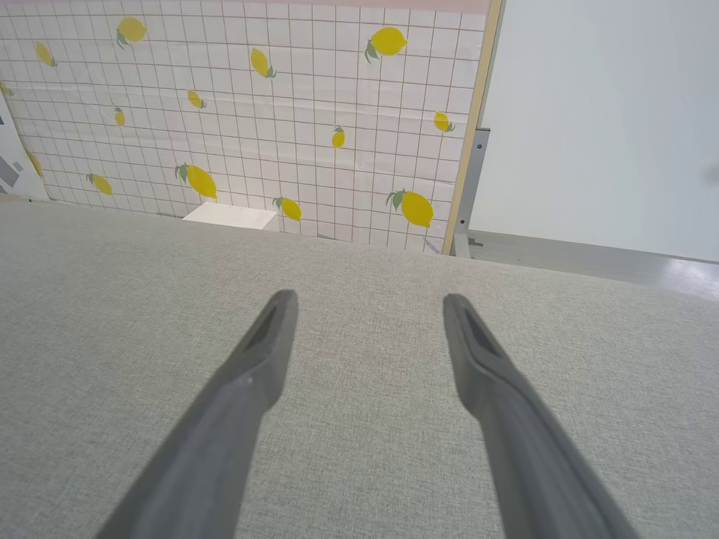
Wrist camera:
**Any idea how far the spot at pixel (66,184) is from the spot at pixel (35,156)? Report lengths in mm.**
Approximately 112 millimeters.

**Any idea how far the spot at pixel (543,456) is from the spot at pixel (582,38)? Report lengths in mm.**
Approximately 1045 millimeters.

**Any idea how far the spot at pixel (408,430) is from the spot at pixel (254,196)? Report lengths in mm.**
Approximately 873 millimeters.

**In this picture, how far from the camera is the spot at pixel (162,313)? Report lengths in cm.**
Approximately 32.1 centimeters.

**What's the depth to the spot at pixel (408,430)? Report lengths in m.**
Approximately 0.243 meters.

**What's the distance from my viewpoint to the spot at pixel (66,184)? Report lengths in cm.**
Approximately 110.5 centimeters.

